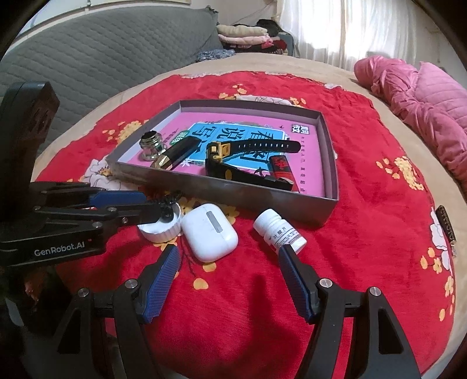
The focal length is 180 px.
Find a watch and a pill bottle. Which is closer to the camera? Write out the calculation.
Watch: at (218, 150), depth ≈ 18.2 cm
Pill bottle: at (278, 233), depth ≈ 14.5 cm
Comparison: 14.5 < 18.2
Closer to the camera: pill bottle
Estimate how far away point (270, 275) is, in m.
0.142
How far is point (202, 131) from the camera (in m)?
0.293
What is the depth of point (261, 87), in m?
0.424
